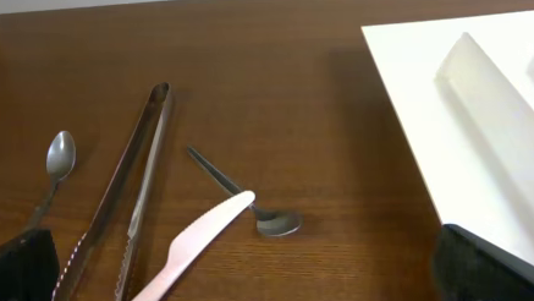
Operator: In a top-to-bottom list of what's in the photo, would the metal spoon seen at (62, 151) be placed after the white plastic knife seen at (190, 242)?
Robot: no
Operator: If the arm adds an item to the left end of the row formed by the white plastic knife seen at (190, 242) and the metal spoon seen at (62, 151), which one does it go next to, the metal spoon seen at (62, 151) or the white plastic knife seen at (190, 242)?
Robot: the metal spoon
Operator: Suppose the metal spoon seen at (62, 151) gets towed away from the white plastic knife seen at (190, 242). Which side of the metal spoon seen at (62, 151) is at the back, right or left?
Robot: right
